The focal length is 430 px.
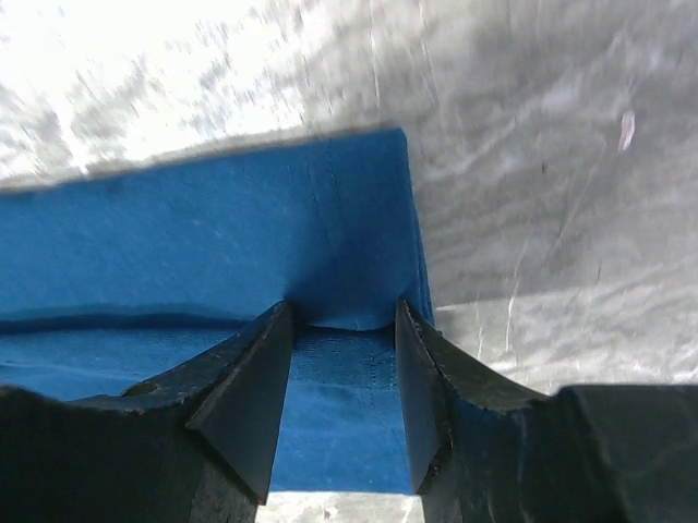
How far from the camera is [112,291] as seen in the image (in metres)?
0.16

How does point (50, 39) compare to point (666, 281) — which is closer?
point (50, 39)

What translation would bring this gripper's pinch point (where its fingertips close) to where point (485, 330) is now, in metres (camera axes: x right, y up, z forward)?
(0.052, -0.008, 0.007)

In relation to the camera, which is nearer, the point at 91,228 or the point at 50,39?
the point at 50,39

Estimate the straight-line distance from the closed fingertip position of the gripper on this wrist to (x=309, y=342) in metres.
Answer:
0.02

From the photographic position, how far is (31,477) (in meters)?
0.04

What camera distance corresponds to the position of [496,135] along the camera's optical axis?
0.370 ft

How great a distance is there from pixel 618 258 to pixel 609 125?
45 mm

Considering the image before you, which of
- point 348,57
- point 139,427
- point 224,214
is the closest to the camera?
point 139,427

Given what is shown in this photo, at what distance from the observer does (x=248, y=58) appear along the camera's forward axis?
4.25 inches

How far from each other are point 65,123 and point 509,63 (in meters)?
0.12

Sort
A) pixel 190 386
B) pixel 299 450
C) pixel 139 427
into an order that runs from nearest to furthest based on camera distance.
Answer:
pixel 139 427 → pixel 190 386 → pixel 299 450

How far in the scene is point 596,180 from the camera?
4.62 inches

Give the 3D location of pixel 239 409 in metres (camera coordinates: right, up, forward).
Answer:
(-0.024, -0.030, 0.086)

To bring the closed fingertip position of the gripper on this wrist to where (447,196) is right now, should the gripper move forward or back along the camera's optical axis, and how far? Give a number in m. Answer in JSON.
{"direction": "back", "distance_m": 0.024}

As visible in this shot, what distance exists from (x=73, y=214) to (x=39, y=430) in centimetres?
12.6

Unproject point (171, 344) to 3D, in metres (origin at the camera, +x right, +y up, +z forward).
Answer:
(-0.073, -0.033, 0.167)

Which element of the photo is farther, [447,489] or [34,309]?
[34,309]

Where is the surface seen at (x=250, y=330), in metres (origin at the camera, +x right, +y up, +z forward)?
(-0.029, -0.019, 0.114)

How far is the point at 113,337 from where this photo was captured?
0.17m

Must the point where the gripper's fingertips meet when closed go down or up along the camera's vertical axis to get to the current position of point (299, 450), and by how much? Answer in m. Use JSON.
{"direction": "down", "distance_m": 0.075}

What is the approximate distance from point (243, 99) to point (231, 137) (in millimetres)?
12

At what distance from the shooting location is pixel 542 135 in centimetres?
11.2

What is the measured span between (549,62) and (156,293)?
0.14 m

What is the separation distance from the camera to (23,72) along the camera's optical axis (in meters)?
0.12

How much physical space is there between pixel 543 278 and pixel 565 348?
3.6cm

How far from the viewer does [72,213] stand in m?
0.14
